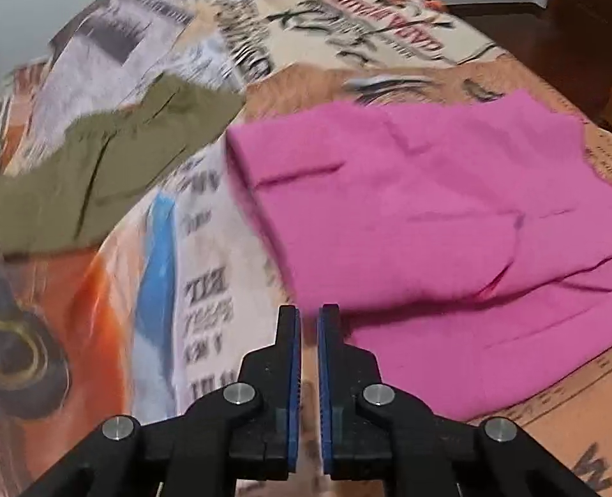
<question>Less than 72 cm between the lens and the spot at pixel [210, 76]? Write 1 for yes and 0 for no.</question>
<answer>1</answer>
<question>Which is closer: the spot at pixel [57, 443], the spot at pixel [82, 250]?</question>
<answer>spot at pixel [57, 443]</answer>
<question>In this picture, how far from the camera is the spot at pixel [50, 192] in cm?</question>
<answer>37.6</answer>
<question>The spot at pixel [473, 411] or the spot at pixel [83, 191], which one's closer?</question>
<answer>spot at pixel [473, 411]</answer>
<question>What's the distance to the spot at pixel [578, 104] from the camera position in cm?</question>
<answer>126.3</answer>
